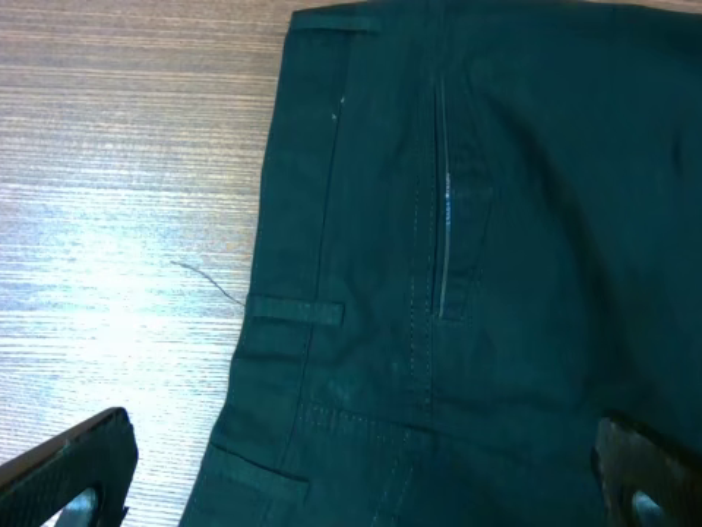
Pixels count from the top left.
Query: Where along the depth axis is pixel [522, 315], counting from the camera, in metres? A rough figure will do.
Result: 0.25
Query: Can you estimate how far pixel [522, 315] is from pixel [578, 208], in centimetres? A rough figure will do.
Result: 7
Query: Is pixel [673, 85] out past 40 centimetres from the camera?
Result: no
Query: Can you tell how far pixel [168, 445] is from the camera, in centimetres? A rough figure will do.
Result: 24
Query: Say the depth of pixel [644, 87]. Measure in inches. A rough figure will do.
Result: 11
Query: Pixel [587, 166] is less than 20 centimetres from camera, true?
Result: no
